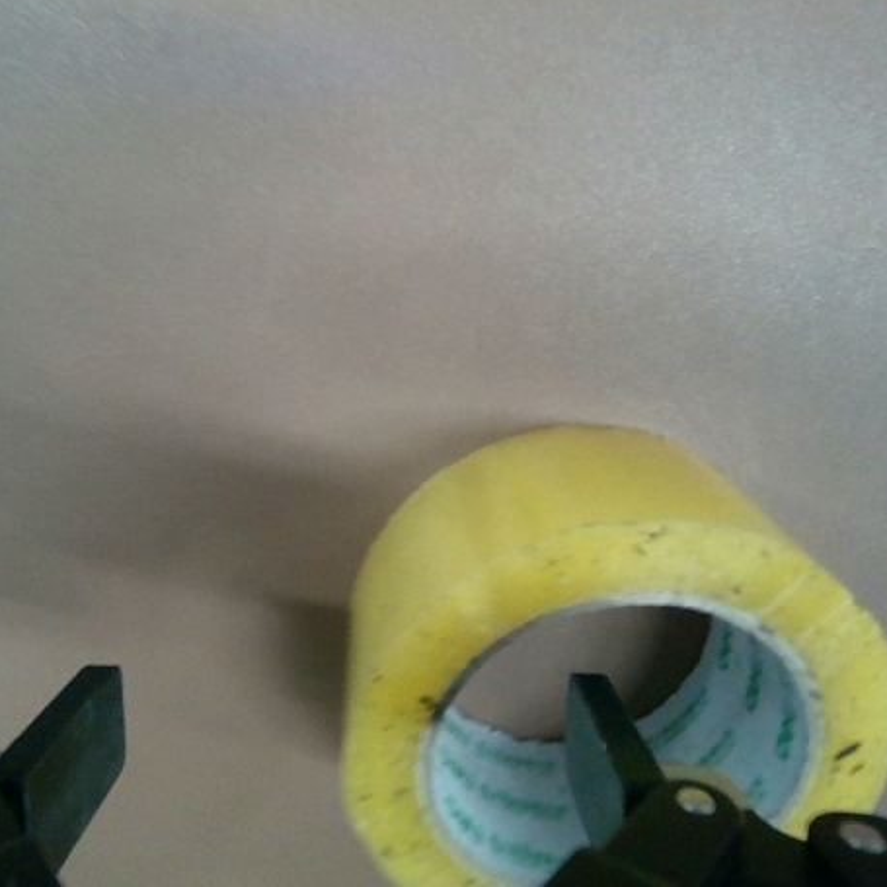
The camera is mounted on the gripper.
In end-effector terms, how much left/right and up/down until the tool tip points at the tape? Use a full sentence.

To line the gripper up with the tape, it should move 4.2cm right and 4.8cm up.

Estimate depth: the tape. Use a full sentence.

By my estimate, the tape is 13.5cm from the camera.

